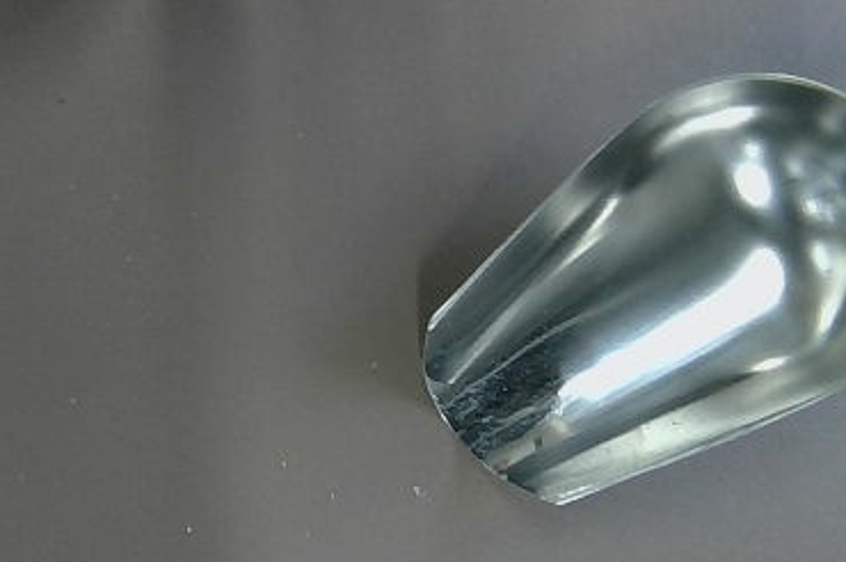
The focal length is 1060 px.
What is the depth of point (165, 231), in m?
0.343
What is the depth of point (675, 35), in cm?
33.7
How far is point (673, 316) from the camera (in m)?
0.316
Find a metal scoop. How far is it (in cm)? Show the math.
Pixel: (725, 266)
Edge pixels: (683, 89), (820, 396)
Size in the image = sqrt((820 - 683)^2 + (396 - 89)^2) = 336 px
Real size: about 10.0 cm
Distance from the camera = focal length * real size / size in the image = 1060 * 10.0 / 336 = 31.5 cm
